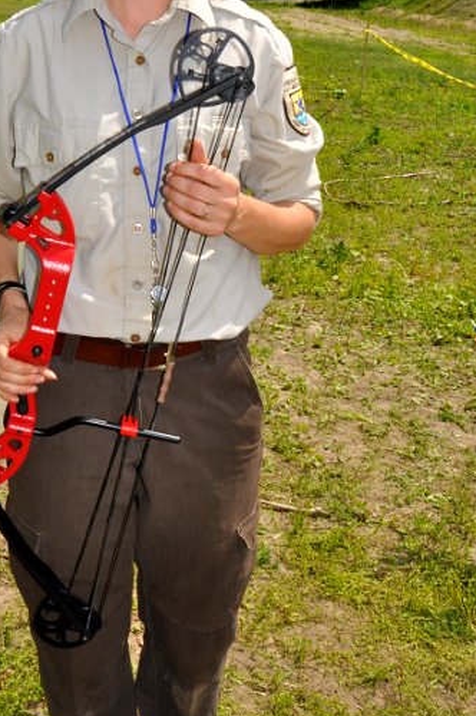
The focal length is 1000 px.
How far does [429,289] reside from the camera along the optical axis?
9149 millimetres

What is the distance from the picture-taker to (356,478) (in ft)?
20.0

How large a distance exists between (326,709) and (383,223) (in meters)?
7.61

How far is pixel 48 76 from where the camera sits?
8.75ft

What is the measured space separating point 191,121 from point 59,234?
494 mm

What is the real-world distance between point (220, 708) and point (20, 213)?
2561mm

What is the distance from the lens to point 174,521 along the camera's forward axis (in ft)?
9.42

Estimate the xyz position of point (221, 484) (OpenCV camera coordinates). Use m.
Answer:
(-0.05, 0.35, 2.90)

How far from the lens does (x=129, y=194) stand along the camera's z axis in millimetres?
2657

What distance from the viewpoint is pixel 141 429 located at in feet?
8.81

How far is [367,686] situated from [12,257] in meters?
2.59

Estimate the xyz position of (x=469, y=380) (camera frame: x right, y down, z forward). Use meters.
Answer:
(1.67, 0.15, 7.50)

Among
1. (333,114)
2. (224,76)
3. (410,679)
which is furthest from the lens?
(333,114)

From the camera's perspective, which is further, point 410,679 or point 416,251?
point 416,251

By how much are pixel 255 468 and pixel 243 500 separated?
0.35 ft

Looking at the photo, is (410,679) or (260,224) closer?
(260,224)

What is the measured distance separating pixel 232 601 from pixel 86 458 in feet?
2.14

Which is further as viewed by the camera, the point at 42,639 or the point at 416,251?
the point at 416,251

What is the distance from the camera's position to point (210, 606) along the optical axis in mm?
3025

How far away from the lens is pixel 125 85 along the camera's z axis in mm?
2678

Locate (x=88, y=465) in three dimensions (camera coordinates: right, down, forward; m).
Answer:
(-0.41, 0.29, 2.80)

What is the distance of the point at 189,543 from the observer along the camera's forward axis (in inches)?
114

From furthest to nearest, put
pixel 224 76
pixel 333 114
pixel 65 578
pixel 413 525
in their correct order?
pixel 333 114, pixel 413 525, pixel 65 578, pixel 224 76
